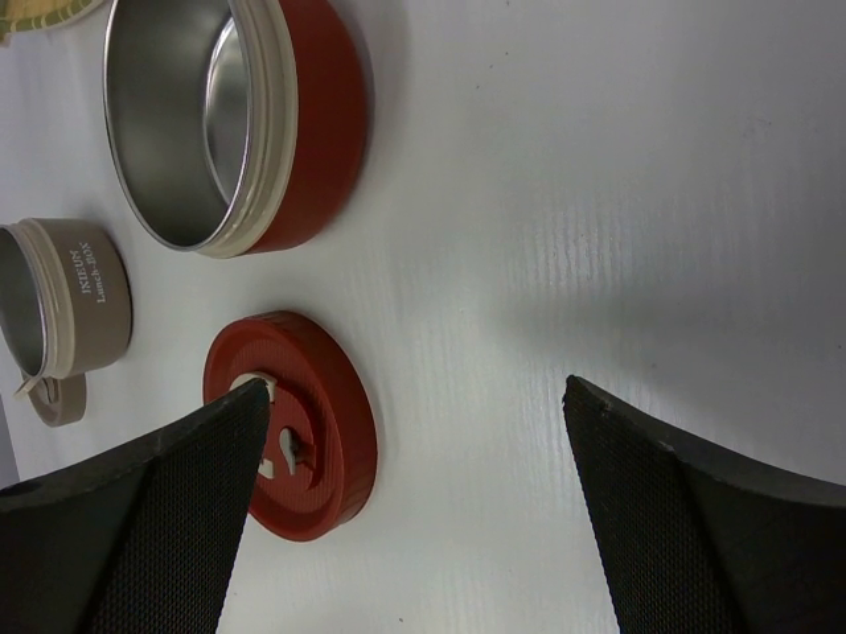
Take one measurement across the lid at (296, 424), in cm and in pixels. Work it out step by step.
Actual span: about 10.5 cm
Endpoints: (252, 317), (337, 524)
Apparent span = sqrt((337 - 252)^2 + (524 - 317)^2) = 224 px
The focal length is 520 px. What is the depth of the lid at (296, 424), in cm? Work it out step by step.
Distance = focal length * actual span / apparent span = 520 * 10.5 / 224 = 24.4 cm
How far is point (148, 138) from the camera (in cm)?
23.6
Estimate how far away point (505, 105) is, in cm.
16.9
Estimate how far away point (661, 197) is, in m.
0.14
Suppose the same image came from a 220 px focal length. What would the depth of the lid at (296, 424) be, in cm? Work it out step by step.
Distance = focal length * actual span / apparent span = 220 * 10.5 / 224 = 10.3 cm
